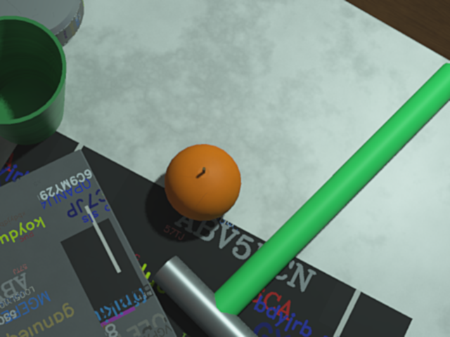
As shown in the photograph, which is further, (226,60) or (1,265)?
(226,60)

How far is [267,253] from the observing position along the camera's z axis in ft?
2.326

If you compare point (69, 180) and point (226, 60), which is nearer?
point (69, 180)

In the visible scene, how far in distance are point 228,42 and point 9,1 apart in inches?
7.50

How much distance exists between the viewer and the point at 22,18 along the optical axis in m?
0.686

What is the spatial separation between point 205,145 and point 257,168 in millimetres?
65

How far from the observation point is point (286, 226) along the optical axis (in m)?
0.719

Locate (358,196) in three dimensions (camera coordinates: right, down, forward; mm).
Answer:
(112, 23, 752)

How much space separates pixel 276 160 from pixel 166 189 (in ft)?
0.345

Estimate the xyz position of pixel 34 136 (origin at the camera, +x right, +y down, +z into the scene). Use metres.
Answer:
(-0.155, -0.026, 0.725)

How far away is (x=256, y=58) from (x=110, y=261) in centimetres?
22.3

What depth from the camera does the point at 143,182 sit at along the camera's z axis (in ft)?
2.450

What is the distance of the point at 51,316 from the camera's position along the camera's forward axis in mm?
686

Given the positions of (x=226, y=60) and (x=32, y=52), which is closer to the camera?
(x=32, y=52)

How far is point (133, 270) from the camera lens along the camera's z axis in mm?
699

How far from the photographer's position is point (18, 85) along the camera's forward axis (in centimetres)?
76.2

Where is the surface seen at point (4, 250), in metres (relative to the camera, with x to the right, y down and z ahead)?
(-0.173, 0.064, 0.699)

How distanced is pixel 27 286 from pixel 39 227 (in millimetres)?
47

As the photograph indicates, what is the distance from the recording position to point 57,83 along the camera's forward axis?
739mm

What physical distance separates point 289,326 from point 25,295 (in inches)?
8.26

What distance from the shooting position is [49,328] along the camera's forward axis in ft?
2.242
